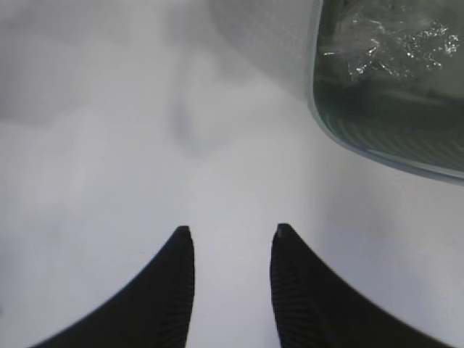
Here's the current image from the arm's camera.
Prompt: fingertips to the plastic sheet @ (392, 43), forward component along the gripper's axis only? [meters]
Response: 0.134

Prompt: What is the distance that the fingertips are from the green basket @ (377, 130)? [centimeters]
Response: 17.3

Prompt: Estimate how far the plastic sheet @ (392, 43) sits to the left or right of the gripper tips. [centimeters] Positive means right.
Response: +10.5

